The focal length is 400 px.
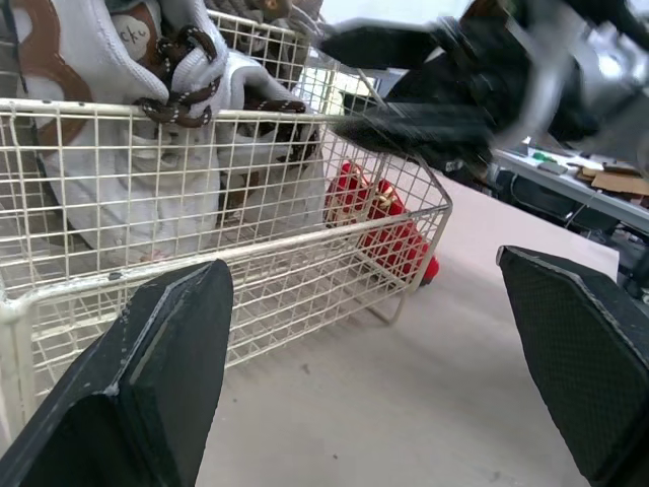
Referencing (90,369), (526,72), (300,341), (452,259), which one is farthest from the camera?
(452,259)

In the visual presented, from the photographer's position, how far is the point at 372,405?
241 mm

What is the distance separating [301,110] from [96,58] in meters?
0.128

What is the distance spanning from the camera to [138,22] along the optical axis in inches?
7.42

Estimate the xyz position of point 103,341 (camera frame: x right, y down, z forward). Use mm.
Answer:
(-35, 15, 62)

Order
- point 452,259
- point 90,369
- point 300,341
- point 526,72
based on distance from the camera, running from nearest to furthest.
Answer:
point 90,369
point 526,72
point 300,341
point 452,259

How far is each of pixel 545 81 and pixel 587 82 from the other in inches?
1.64

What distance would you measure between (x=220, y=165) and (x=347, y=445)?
0.184m

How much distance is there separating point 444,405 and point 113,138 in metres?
0.246

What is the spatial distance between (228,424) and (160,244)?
11.8cm

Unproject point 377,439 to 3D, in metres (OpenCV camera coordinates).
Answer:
(0.027, 0.105, 0.220)

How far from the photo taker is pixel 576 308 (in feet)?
0.232

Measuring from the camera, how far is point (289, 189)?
12.77 inches

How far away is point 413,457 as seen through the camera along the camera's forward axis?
216mm

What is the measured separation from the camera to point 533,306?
0.085 metres

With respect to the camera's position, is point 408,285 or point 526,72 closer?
point 526,72

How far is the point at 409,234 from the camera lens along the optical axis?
0.332 meters

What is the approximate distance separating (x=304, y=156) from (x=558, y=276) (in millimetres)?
253

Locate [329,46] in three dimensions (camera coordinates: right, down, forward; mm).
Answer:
(0, -115, 231)

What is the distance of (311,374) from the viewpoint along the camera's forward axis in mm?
251

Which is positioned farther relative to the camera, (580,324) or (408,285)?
(408,285)

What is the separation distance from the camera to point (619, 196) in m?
1.161

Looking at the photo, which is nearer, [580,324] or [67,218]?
[580,324]
